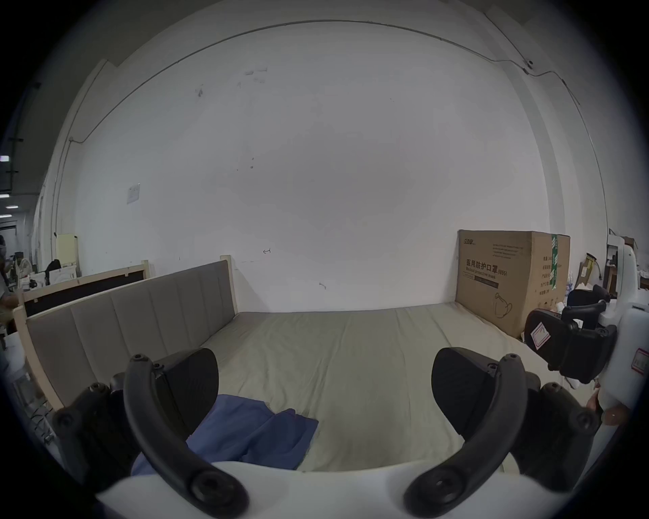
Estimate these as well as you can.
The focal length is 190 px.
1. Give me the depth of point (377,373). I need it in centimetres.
56.3 centimetres
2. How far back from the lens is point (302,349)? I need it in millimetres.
738 millimetres
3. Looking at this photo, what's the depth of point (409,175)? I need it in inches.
41.1 inches
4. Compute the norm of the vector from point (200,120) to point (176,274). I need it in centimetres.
126.7 centimetres
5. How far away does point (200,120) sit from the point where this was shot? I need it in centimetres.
102.8 centimetres
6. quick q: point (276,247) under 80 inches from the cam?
Yes
